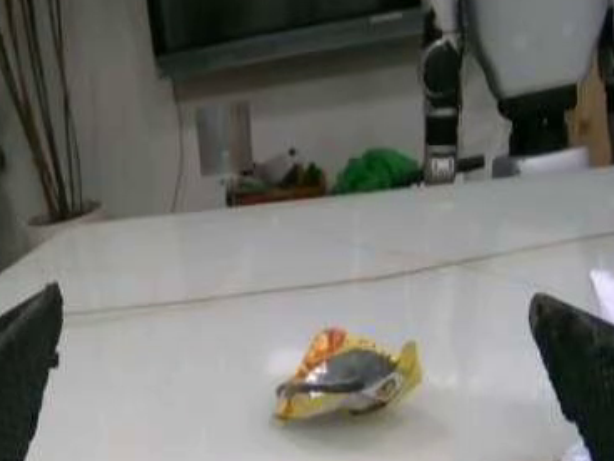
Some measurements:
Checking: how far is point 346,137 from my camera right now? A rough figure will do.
99 in or so.

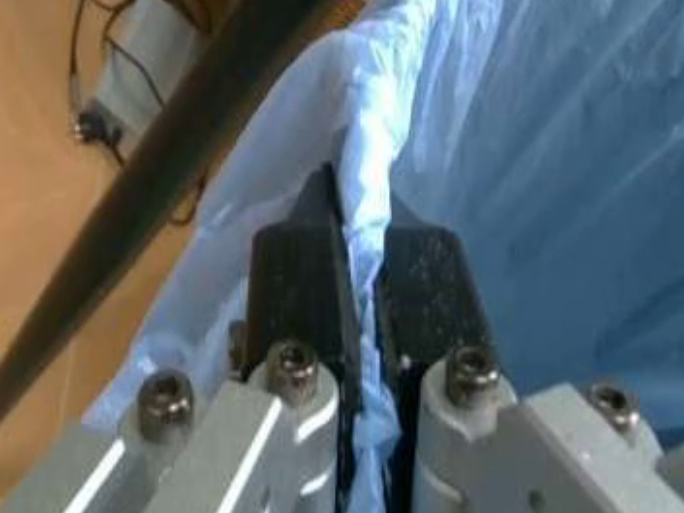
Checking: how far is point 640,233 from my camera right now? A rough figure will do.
9 in or so.

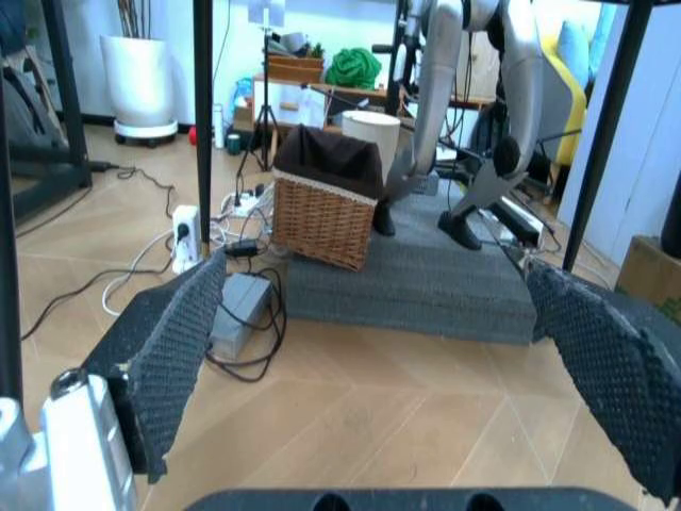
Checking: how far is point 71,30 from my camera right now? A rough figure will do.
94 in or so.

